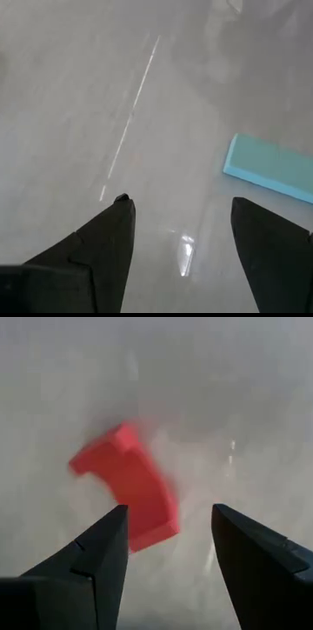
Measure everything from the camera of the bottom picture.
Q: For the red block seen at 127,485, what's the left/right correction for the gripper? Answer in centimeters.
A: 2.4 centimeters left.
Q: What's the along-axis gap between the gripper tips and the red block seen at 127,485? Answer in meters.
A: About 0.054 meters.
